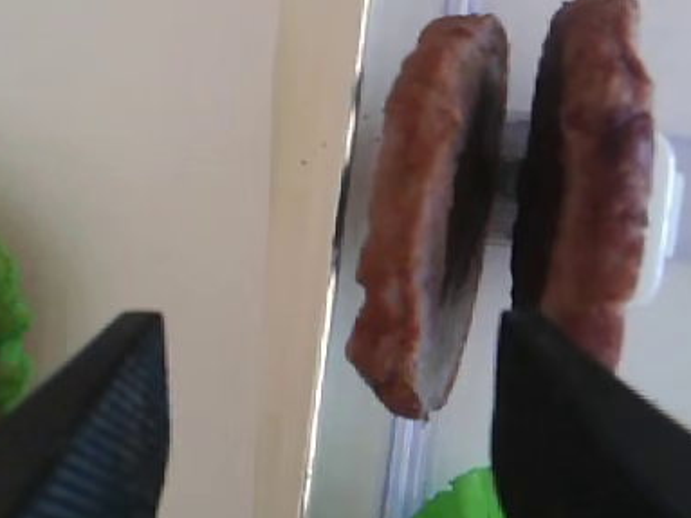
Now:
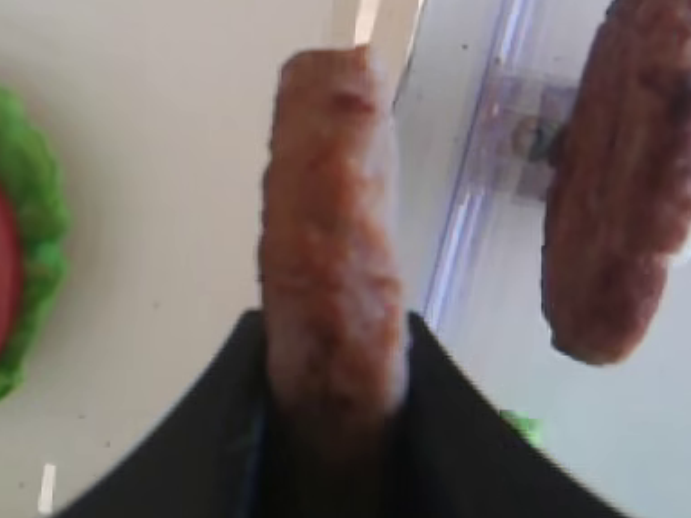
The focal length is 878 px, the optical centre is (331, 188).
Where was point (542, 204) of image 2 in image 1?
[510, 245]
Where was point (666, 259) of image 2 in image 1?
[620, 306]
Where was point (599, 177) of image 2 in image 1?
[547, 224]
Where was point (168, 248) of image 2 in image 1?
hidden
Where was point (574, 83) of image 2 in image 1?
[527, 119]
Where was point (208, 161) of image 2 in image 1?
[167, 236]
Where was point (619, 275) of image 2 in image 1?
[575, 327]
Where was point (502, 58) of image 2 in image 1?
hidden
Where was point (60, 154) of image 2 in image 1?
[17, 246]
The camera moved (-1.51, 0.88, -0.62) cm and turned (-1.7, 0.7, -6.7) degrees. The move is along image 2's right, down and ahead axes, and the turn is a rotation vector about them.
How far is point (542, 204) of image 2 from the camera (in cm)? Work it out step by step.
Match in image 1: (510, 245)
Lens distortion: small
Corrected for the turn = (510, 245) rotated by (1.7, -0.7, 6.7) degrees = (492, 239)
Disparity in x = 492 - 542 = -50 px
Pixels from centre = 492 - 331 = 161 px
Depth = (focal length * move right - pixels from centre * move ahead) / disparity = (878 * (-1.51) - 161 * (-0.62)) / (-50) = (-1325.78 - (-99.82)) / (-50) = -1225.96 / (-50) = 24.5 cm
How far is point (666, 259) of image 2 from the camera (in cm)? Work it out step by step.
Match in image 1: (620, 306)
Lens distortion: small
Corrected for the turn = (620, 306) rotated by (1.7, -0.7, 6.7) degrees = (593, 311)
Disparity in x = 593 - 666 = -73 px
Pixels from centre = 593 - 331 = 262 px
Depth = (focal length * move right - pixels from centre * move ahead) / disparity = (878 * (-1.51) - 262 * (-0.62)) / (-73) = (-1325.78 - (-162.44)) / (-73) = -1163.34 / (-73) = 15.9 cm
